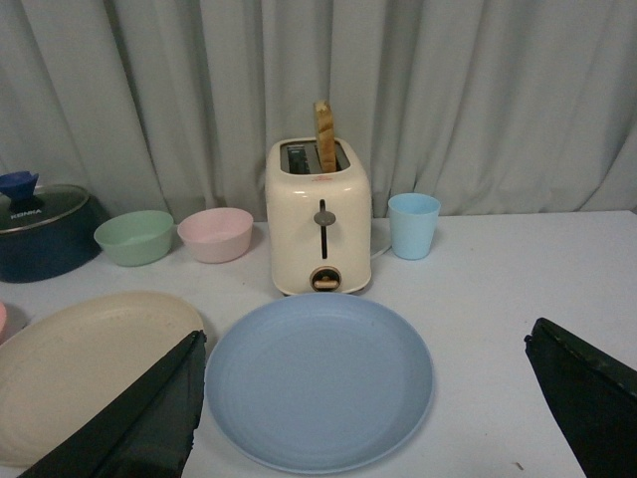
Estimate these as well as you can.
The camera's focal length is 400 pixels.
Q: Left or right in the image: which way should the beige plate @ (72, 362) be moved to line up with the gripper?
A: right
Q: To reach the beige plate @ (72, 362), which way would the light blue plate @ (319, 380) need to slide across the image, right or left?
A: left
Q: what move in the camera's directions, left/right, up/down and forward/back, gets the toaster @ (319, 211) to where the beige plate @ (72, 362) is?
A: 273 millimeters left, 168 millimeters down, 22 millimeters back
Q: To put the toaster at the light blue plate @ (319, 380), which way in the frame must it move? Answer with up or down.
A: down
